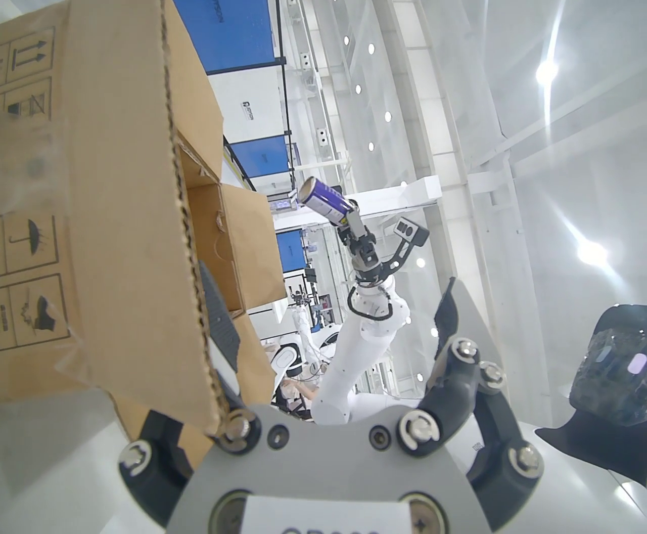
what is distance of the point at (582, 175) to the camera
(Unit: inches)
124.4in
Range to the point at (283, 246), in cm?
717.8cm
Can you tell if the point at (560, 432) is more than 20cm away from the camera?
Yes
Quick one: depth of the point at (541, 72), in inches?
124.4in
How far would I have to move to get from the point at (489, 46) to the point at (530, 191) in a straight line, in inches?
99.2in
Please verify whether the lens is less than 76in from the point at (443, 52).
No
